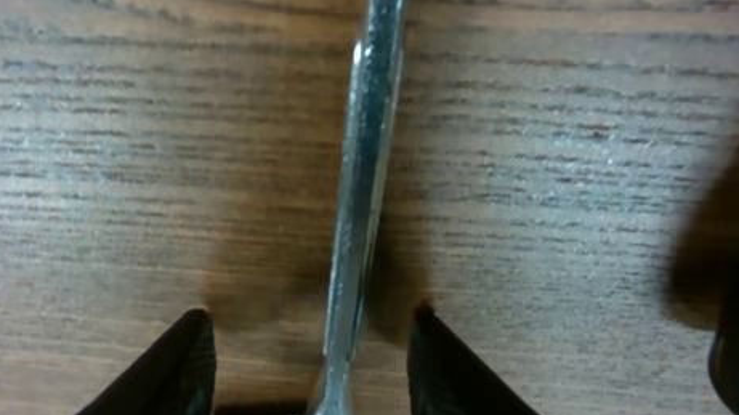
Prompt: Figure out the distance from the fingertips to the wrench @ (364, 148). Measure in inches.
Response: 1.6 in away.

